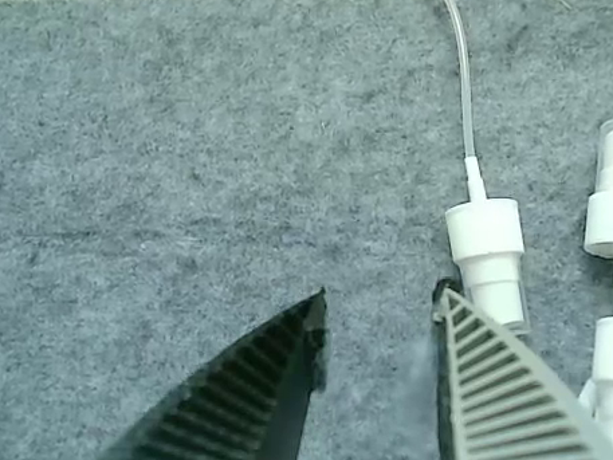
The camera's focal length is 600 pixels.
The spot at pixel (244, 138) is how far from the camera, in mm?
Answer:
about 225 mm
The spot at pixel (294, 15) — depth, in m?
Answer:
about 0.234 m
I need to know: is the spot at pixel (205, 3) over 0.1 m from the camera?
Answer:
yes
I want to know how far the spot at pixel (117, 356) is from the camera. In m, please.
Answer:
about 0.214 m
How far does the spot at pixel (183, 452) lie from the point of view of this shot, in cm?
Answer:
about 8.9 cm
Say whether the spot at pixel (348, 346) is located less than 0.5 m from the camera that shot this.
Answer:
yes
